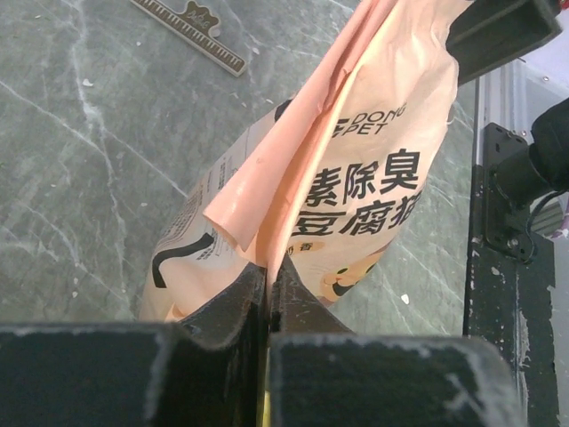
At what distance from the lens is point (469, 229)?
46.4cm

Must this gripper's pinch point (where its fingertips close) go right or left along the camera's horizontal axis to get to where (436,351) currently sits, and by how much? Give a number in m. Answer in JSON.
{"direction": "right", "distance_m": 0.017}

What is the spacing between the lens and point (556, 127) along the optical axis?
0.403 m

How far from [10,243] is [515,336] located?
1.628 ft

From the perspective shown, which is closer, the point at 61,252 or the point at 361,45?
the point at 361,45

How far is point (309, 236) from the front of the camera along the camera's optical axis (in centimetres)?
16.0

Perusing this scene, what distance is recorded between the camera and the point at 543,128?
0.415 metres

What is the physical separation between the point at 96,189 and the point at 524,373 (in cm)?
46.6

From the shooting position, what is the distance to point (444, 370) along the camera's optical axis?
3.2 centimetres

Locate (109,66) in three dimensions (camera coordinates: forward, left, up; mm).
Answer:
(396, 180, 151)

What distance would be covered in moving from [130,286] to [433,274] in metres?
0.308

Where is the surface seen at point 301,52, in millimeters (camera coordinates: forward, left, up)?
(492, -22, 206)

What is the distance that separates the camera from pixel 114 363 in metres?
0.032

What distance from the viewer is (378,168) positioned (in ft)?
0.491

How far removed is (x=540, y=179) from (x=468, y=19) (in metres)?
0.340

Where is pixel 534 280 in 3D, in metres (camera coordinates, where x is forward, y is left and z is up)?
(0.456, -0.303, -0.081)

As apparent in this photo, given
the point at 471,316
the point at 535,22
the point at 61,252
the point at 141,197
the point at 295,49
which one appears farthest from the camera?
the point at 295,49

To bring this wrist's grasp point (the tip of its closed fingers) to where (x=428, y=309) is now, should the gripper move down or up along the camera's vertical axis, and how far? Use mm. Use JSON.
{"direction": "down", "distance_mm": 82}

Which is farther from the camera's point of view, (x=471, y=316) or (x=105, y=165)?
(x=471, y=316)

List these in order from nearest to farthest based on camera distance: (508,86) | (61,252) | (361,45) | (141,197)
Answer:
(361,45), (61,252), (141,197), (508,86)

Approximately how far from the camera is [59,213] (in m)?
0.324

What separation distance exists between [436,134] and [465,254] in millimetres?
340

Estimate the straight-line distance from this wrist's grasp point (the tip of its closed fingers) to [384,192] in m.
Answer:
0.051

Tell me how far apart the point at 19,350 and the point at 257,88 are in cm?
44.1

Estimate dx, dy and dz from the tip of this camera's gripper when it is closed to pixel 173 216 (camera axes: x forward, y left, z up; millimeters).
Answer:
(204, 98, 15)

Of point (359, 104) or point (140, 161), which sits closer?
point (359, 104)

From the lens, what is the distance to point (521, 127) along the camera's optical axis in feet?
1.876
